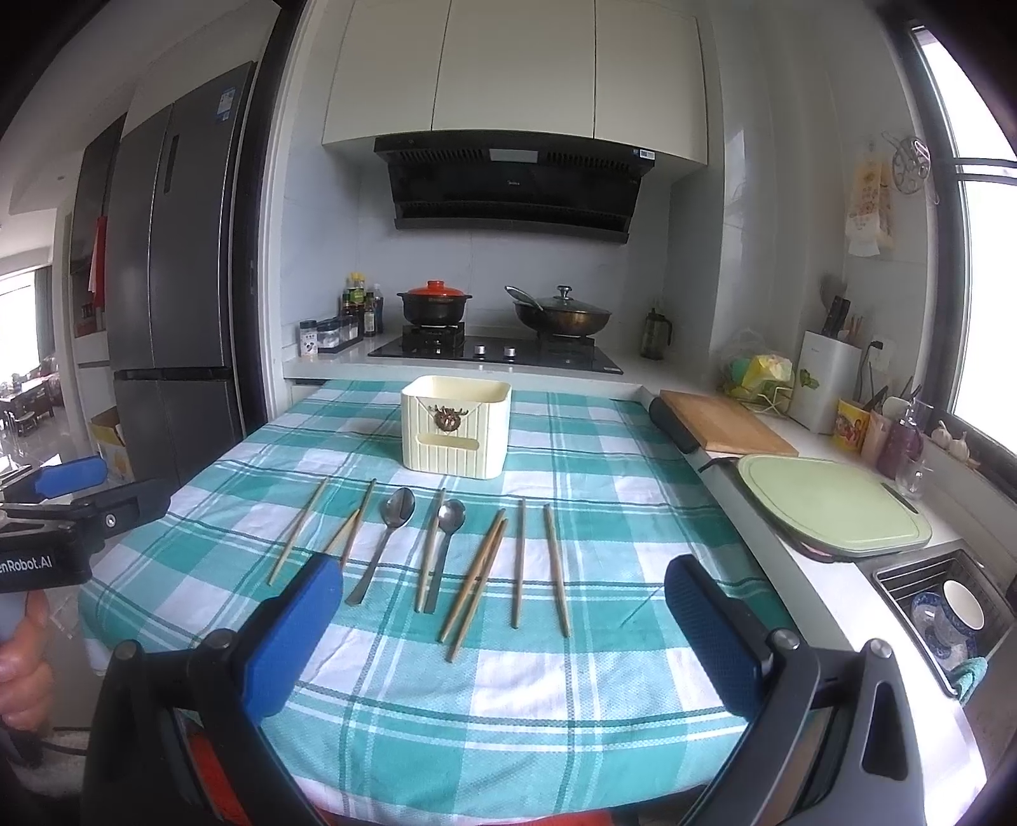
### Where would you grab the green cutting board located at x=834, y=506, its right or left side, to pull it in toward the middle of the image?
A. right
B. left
B

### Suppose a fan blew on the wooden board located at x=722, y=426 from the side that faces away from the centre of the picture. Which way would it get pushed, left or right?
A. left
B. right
A

